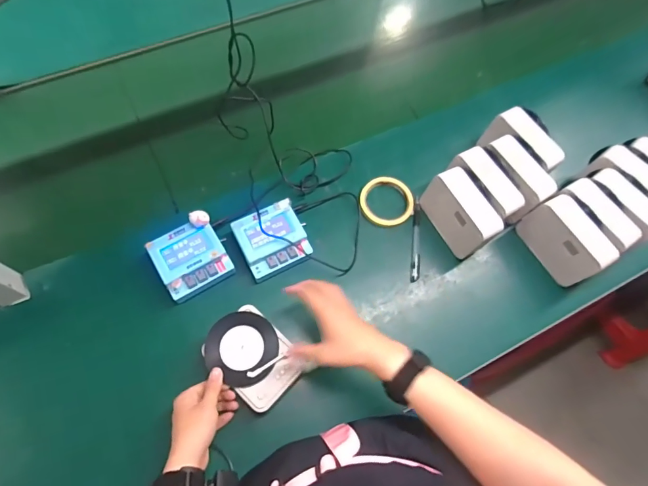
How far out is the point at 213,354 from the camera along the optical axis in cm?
54.1

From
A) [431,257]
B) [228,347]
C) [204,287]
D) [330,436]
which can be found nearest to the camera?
[330,436]

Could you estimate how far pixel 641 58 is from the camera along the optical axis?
867 millimetres

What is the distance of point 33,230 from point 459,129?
3.023 feet

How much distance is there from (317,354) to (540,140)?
0.51 m

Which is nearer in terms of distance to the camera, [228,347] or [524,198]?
[228,347]

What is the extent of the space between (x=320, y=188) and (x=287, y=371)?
320 millimetres

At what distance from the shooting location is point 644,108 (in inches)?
34.91

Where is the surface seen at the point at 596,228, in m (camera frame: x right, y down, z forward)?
(0.407, -0.021, 0.605)

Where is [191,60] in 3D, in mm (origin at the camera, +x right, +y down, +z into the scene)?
(-287, -394, 851)

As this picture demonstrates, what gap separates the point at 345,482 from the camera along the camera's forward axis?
0.34 m

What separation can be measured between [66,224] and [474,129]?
0.89 meters

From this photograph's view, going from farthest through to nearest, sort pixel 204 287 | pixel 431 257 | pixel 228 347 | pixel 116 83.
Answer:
pixel 116 83 > pixel 431 257 > pixel 204 287 > pixel 228 347

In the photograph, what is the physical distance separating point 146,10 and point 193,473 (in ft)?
3.04

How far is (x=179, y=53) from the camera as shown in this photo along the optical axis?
838 millimetres

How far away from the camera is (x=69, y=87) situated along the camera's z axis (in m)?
0.81

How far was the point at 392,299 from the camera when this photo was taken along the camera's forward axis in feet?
2.11

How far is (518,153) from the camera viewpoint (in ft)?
2.11

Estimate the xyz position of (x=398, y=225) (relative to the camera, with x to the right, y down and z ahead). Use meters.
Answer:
(0.130, -0.030, 0.692)

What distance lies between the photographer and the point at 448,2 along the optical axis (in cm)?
97.1

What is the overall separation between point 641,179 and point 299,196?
0.55 metres

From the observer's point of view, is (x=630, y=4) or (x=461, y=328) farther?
(x=630, y=4)

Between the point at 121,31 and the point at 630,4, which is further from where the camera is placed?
the point at 630,4
